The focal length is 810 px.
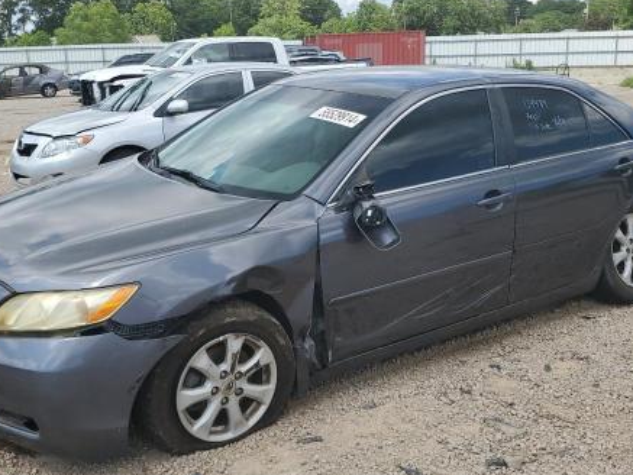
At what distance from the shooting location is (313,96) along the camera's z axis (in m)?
4.52

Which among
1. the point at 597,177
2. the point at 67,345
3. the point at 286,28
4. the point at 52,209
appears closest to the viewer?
the point at 67,345

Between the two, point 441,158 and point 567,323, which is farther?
point 567,323

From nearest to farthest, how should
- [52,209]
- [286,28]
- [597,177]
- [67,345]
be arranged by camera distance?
[67,345] < [52,209] < [597,177] < [286,28]

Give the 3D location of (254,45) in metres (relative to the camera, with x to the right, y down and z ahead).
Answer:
(-1.32, -4.08, 17.15)

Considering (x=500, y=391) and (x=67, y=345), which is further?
(x=500, y=391)

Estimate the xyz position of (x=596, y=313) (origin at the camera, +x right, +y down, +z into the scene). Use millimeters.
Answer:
(1798, 489, 5210)

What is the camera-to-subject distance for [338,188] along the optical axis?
379 cm

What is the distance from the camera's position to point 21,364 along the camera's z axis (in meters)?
3.07

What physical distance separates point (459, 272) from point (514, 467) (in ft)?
3.73

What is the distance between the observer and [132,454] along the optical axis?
3.49m

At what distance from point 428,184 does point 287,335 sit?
1111 millimetres

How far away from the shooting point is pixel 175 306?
3.22 metres

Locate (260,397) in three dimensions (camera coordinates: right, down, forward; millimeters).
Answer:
(-251, 711, 3575)

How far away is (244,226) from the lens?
3555 millimetres

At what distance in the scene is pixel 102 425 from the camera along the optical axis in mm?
3163

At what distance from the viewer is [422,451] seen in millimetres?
3509

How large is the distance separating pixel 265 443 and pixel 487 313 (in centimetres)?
154

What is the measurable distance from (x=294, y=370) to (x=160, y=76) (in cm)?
732

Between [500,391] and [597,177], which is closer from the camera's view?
[500,391]

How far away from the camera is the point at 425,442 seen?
3588 millimetres

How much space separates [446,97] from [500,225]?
2.44ft

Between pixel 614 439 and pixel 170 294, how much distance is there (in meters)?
2.07
